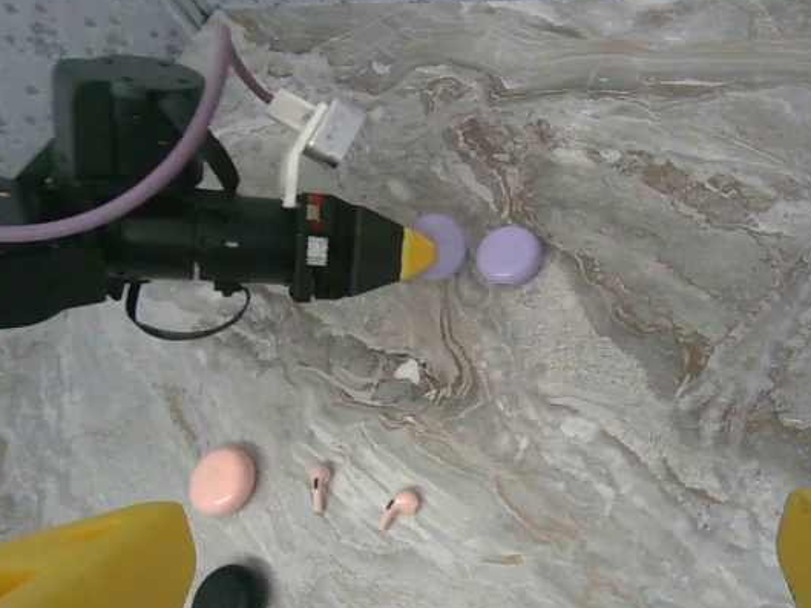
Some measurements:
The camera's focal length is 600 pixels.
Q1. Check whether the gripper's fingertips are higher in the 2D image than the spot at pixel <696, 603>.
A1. Yes

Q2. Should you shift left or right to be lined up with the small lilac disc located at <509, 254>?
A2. Right

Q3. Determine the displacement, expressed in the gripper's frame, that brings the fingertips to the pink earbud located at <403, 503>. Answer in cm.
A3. 5 centimeters to the left, 21 centimeters down and 22 centimeters forward

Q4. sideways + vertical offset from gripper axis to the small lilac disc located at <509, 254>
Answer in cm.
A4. 2 centimeters to the right and 9 centimeters down

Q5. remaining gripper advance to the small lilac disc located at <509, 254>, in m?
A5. 0.34 meters

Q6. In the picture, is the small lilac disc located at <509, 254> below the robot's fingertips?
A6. No

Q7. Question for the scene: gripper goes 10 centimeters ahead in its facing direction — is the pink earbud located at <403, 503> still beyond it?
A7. Yes

